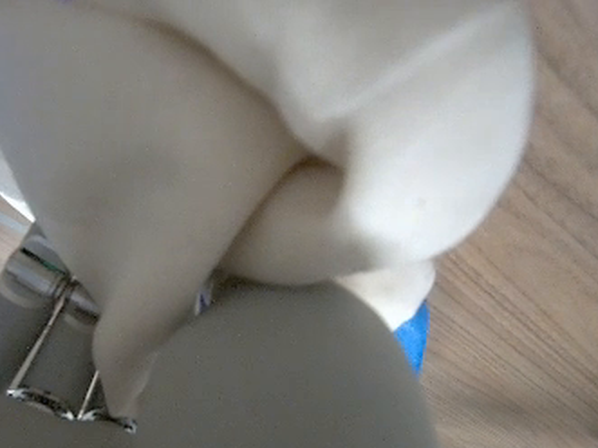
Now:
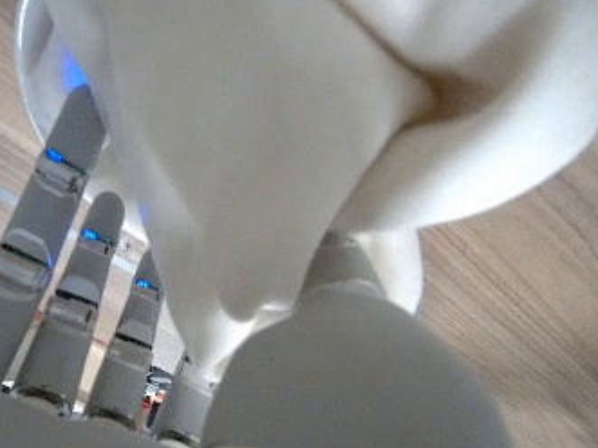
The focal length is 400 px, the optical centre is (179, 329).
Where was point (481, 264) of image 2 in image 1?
[496, 294]
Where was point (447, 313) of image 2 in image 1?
[459, 339]
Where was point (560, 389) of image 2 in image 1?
[583, 416]
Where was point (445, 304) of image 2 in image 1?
[456, 331]
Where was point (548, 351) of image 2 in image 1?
[570, 380]
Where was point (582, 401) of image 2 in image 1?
out of view
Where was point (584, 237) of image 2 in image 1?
out of view
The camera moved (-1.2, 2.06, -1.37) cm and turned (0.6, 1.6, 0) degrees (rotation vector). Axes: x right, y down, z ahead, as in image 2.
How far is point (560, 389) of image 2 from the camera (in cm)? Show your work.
In image 1: (583, 416)
Lens distortion: small, but non-square pixels can throw off triangulation
Depth ≈ 34.3 cm
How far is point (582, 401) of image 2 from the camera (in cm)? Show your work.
In image 1: out of view, so can't triangulate
Depth ≈ 35.1 cm
